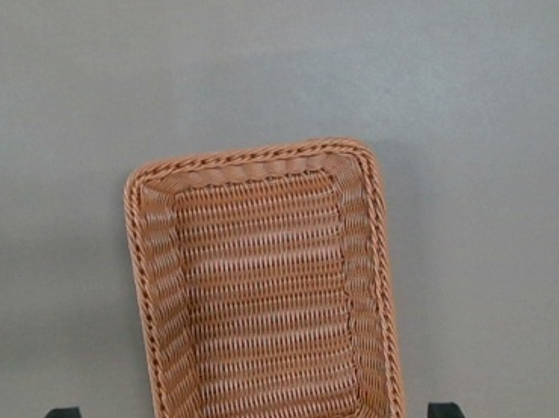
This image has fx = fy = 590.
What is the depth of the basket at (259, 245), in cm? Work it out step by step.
True size ≈ 24.1 cm
Edge pixels: (146, 333), (391, 301)
Size in pixels = sqrt((391 - 146)^2 + (333 - 301)^2) = 247 px
Distance from the camera = focal length * true size / size in pixels = 590 * 24.1 / 247 = 57.6 cm
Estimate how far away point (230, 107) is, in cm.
60.7
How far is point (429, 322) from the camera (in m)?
0.633
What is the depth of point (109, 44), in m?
0.599
